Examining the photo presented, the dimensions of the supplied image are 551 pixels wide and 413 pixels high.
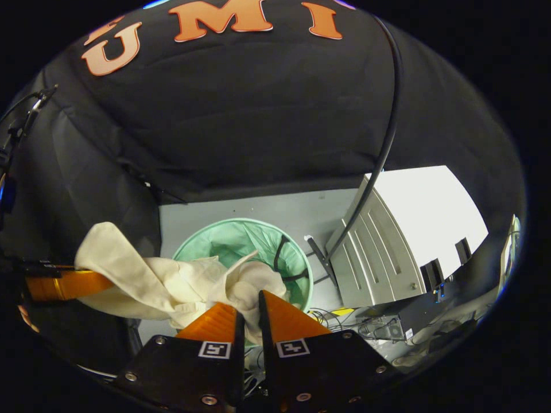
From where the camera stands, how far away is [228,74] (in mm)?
491

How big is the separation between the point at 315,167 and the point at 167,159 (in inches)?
29.32

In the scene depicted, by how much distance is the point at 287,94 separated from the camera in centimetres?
59.1

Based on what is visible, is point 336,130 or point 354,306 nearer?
point 354,306

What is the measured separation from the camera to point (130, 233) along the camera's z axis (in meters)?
0.73

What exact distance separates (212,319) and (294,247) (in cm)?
41.4

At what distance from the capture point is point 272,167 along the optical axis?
0.88 meters

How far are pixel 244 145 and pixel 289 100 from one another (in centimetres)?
30.4

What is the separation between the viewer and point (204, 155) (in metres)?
0.78

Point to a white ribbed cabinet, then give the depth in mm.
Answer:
(376, 252), 483 mm

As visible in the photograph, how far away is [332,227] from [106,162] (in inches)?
50.08

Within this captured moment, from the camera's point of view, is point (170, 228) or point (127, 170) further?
point (170, 228)

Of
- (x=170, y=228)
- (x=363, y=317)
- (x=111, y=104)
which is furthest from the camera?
(x=170, y=228)

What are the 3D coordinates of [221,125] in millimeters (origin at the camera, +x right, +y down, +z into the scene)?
(-210, -387, 669)

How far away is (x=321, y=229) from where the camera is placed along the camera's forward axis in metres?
0.97

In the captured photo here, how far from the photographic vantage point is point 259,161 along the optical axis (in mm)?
846

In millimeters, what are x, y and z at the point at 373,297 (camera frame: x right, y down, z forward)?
(354, 345, 491)

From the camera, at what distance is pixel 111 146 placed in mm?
580
